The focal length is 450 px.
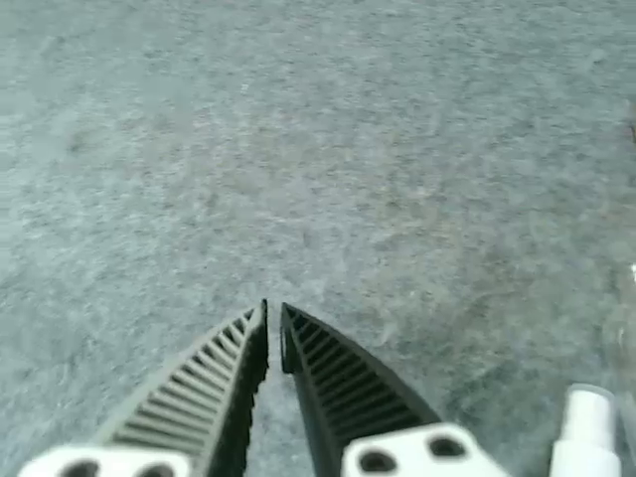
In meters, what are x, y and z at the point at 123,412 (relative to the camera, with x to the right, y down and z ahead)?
(-0.037, 0.033, 0.086)

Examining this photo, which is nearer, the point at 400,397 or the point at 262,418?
the point at 400,397

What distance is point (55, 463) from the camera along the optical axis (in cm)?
7.0

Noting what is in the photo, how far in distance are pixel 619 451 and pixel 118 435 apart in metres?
0.18

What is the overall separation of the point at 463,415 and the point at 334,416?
0.364 ft

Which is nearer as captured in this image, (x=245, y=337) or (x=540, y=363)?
(x=245, y=337)

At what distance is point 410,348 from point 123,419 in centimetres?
13.2

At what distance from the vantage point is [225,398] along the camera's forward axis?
0.09 metres

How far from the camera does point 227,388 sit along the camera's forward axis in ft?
0.31

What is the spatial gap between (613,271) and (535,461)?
89 millimetres

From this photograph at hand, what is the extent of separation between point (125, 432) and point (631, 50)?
0.30 metres

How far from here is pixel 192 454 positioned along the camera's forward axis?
0.08 meters

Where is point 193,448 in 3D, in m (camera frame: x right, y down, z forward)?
(-0.022, 0.036, 0.078)

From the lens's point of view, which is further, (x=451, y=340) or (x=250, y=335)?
(x=451, y=340)

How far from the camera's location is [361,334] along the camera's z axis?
19.5 cm

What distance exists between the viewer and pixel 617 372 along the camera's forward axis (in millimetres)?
179

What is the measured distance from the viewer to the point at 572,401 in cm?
17.5

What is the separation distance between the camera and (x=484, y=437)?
17.4 cm

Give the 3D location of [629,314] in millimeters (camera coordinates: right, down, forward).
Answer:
(131, 31, 189)

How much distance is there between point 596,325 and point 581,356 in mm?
15

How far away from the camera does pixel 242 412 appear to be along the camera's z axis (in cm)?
10.0
